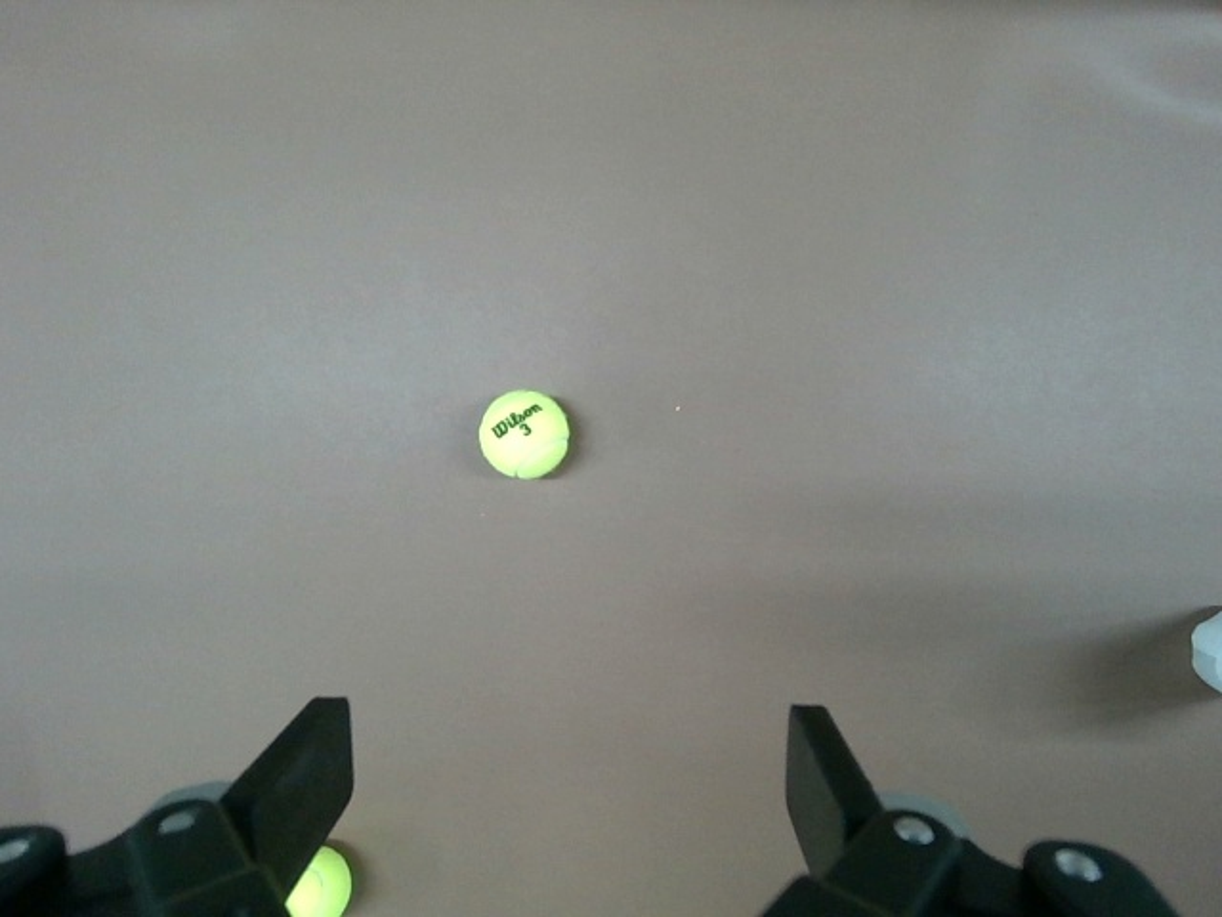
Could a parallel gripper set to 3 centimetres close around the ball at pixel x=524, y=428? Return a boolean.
false
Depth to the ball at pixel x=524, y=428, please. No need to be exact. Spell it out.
fifty-five centimetres
